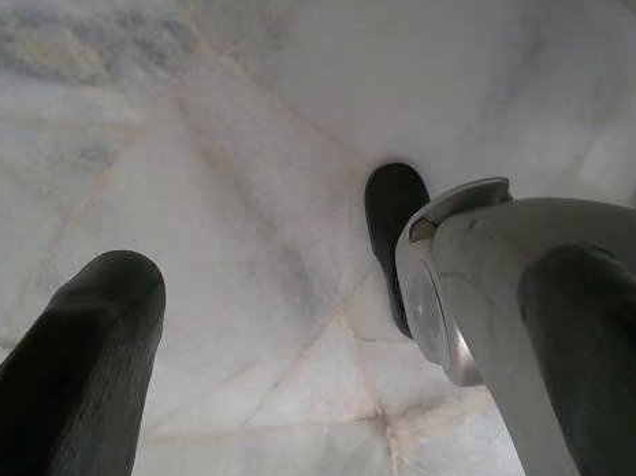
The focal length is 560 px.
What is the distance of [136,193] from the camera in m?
0.595

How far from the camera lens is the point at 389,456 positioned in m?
0.624

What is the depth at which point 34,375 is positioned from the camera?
2.49 inches

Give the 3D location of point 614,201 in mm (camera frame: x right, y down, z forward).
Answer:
(310, -38, 583)

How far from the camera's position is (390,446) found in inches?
24.52

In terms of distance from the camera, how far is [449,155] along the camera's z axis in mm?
579

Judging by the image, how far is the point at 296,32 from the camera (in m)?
0.568

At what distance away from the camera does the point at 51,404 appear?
0.061m

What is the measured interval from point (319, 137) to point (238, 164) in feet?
0.296

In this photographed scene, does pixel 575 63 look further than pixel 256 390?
No

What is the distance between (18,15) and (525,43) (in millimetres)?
531

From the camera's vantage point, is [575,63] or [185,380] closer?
[575,63]

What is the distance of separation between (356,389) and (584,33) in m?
0.441

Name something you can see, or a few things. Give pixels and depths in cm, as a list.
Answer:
- marble floor tiles [66, 86]: 58.4 cm

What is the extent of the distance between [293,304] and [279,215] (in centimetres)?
9.9

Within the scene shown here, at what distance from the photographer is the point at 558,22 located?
56.2 centimetres

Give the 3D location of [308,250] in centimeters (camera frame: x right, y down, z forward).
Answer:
(-1.1, 1.4, 59.8)
